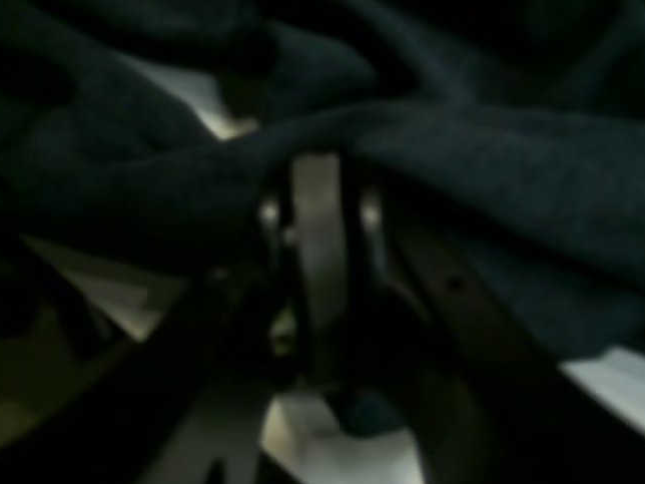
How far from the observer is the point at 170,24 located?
0.518ft

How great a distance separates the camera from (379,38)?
0.465 feet

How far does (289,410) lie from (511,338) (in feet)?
0.311

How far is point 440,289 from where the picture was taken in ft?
0.257

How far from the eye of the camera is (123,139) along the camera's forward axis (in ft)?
0.503

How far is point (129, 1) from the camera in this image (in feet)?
0.524

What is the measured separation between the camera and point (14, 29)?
0.162m

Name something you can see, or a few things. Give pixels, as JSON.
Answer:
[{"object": "t-shirt", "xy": [600, 180]}]

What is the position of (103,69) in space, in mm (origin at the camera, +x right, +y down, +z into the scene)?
(-61, -49, 157)

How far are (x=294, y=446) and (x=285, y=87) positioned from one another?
96mm

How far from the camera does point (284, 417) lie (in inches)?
5.94

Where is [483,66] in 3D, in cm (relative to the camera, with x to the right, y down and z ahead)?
(4.4, -4.7, 14.7)

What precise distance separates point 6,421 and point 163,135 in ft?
3.714

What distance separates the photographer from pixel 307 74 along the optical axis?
5.63 inches
